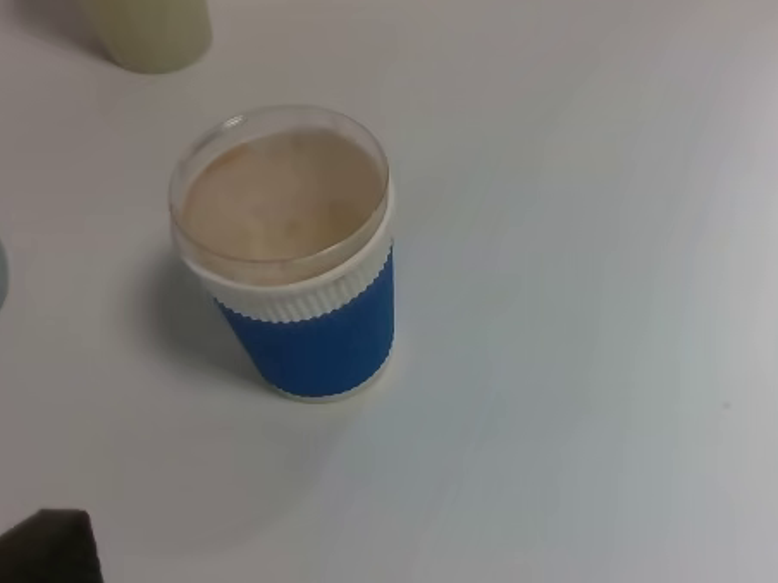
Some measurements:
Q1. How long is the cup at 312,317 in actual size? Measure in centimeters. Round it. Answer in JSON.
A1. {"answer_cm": 10}

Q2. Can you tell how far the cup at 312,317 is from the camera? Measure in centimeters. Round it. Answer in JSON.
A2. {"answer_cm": 34}

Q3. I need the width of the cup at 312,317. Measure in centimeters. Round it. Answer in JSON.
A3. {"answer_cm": 7}

